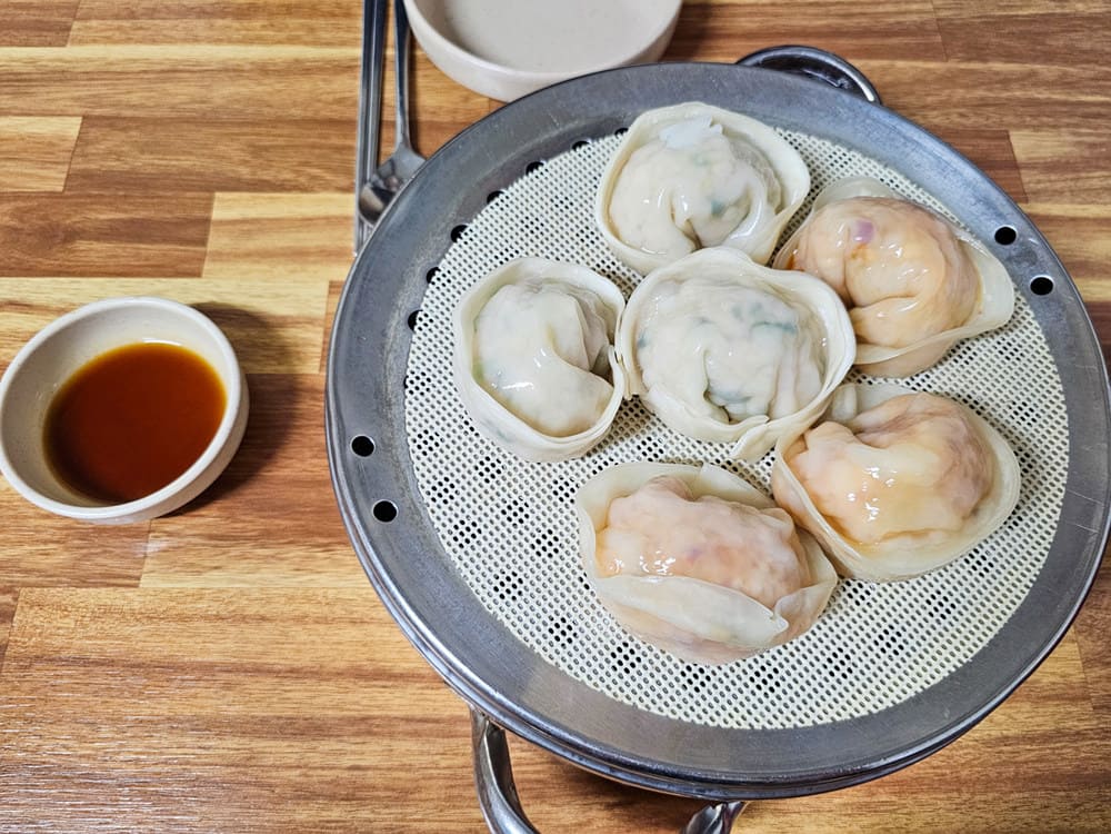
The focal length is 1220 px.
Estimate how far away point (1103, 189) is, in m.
0.503
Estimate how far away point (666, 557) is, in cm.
32.7
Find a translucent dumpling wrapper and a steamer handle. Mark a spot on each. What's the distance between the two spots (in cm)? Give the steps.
Translucent dumpling wrapper: at (698, 561), depth ~ 32.5 cm
Steamer handle: at (816, 68), depth ~ 43.8 cm
Offset in the image plane ~ 17.2 cm
Depth offset = 43.8 - 32.5 = 11.3 cm
Distance = sqrt(offset in the image plane**2 + depth offset**2) = sqrt(17.2**2 + 11.3**2) = 20.6 cm
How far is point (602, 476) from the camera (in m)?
0.343
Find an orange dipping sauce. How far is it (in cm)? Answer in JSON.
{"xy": [133, 419], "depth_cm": 42.5}
